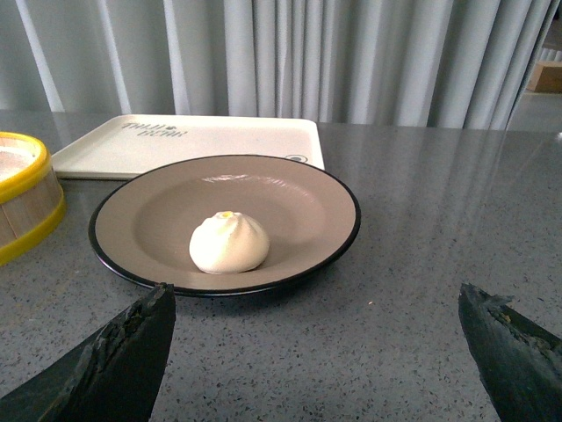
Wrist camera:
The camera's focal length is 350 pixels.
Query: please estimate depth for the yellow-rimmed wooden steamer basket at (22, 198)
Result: approximately 0.314m
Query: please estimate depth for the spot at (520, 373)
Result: approximately 0.076m
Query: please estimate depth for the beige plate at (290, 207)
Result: approximately 0.354m
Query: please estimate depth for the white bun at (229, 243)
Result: approximately 0.237m
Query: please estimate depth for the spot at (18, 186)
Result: approximately 0.305m
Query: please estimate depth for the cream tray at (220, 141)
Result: approximately 0.602m
